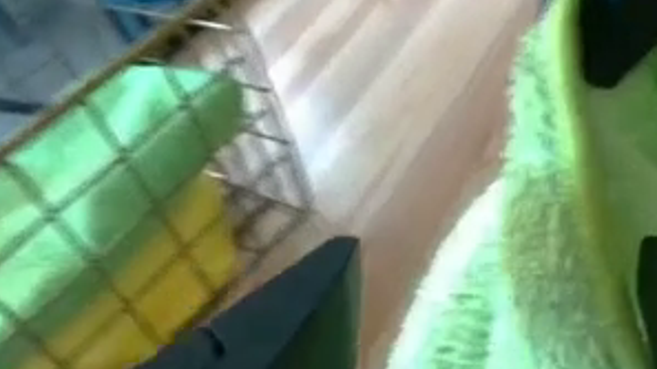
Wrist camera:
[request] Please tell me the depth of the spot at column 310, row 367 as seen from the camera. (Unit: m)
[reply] ~0.080 meters
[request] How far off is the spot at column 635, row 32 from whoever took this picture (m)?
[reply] ~0.112 meters
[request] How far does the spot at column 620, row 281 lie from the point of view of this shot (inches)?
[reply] ~3.9 inches
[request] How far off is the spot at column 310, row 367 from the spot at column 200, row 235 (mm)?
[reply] ~236 millimeters
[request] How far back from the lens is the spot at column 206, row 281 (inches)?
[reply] ~12.4 inches
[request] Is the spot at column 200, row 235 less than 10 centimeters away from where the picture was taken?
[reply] no
